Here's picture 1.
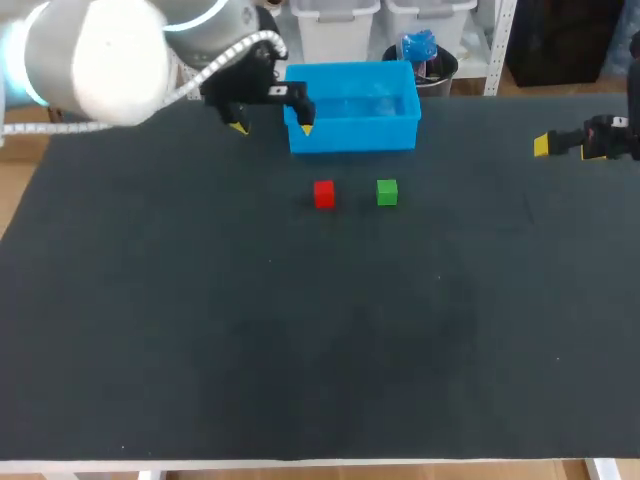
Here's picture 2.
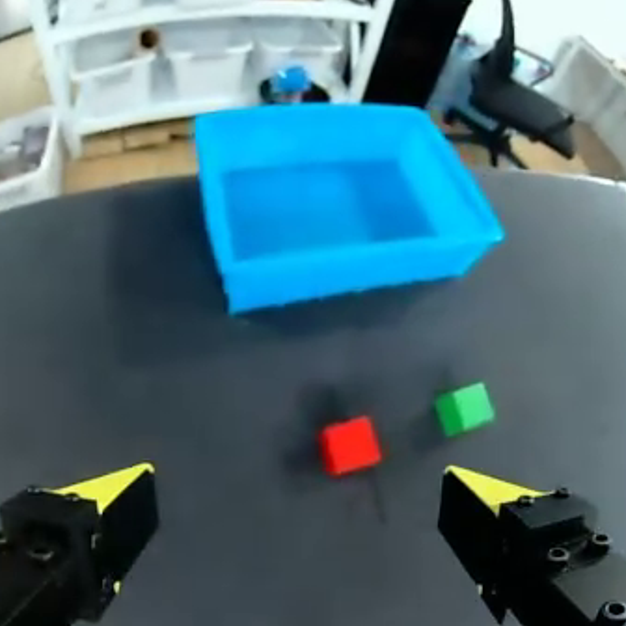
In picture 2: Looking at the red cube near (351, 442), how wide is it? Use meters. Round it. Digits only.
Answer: 0.04
